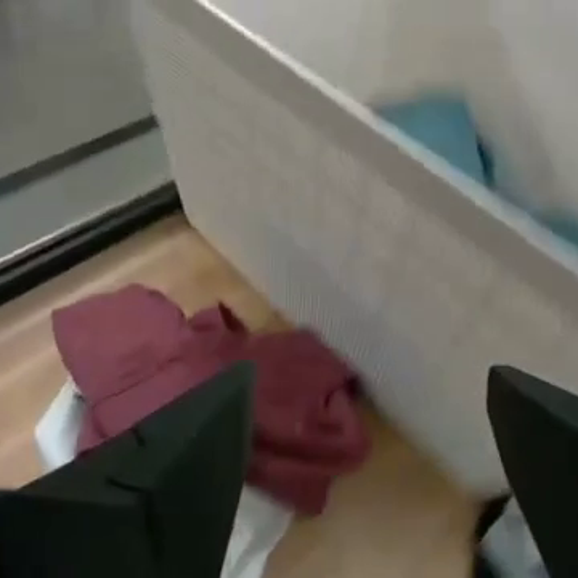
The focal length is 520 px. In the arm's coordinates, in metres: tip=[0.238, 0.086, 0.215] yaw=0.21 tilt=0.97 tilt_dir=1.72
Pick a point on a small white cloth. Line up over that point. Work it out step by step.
Small white cloth: at (262, 514)
Going straight down, the gripper lands at: (311, 555)
Offset right in the image ≈ -0.028 m
Offset up in the image ≈ 0.020 m
Image right, in the arm's axes = (cos(yaw), sin(yaw)) = (cos(0.21), sin(0.21)) = (0.978, 0.208)
Image up, in the arm's axes = (-sin(yaw), cos(yaw)) = (-0.208, 0.978)
Move = offset right * image right + offset up * image up = -0.028 * (0.978, 0.208) + 0.020 * (-0.208, 0.978) = (-0.032, 0.014) m
New position = tip + move = (0.238, 0.086) + (-0.032, 0.014) = (0.206, 0.100) m
Length of the move = sqrt((-0.032)^2 + 0.014^2) = 0.035 m
Already lined up (within 0.02 m)? 0.035 >= 0.02, so no
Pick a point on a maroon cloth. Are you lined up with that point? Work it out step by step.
Maroon cloth: at (140, 354)
Going straight down, the gripper lands at: (311, 555)
Offset right in the image ≈ -0.111 m
Offset up in the image ≈ 0.111 m
Image right, in the arm's axes = (cos(yaw), sin(yaw)) = (cos(0.21), sin(0.21)) = (0.978, 0.208)
Image up, in the arm's axes = (-sin(yaw), cos(yaw)) = (-0.208, 0.978)
Move = offset right * image right + offset up * image up = -0.111 * (0.978, 0.208) + 0.111 * (-0.208, 0.978) = (-0.132, 0.085) m
New position = tip + move = (0.238, 0.086) + (-0.132, 0.085) = (0.106, 0.171) m
Length of the move = sqrt((-0.132)^2 + 0.085^2) = 0.157 m
Lined up (within 0.02 m)? 0.157 >= 0.02, so no
